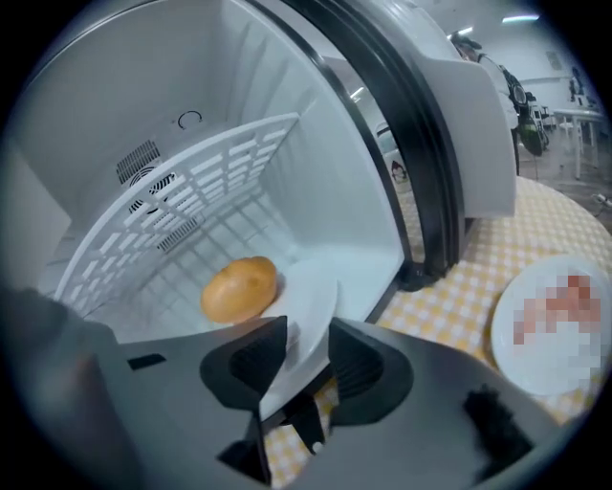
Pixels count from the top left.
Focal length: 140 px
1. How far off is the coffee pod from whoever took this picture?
I can't tell, because I don't see any coffee pod.
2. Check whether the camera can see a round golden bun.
Yes
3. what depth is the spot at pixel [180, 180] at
0.084 m or so.
